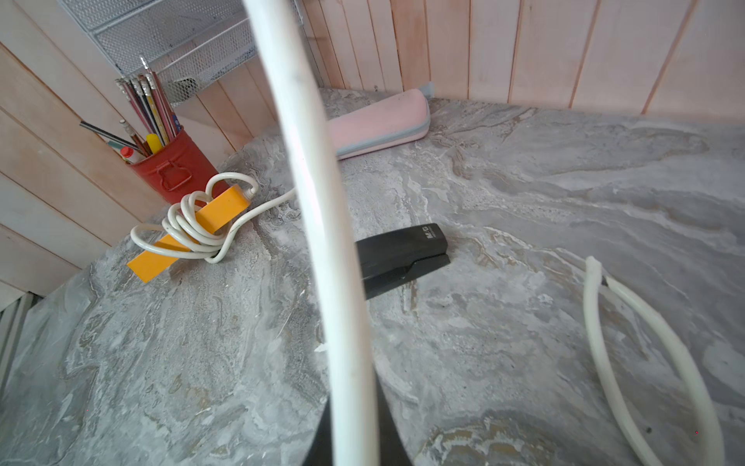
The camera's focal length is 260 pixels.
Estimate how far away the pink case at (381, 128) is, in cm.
39.0
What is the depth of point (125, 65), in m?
0.43
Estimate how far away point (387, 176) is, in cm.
34.4
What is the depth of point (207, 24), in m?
0.49
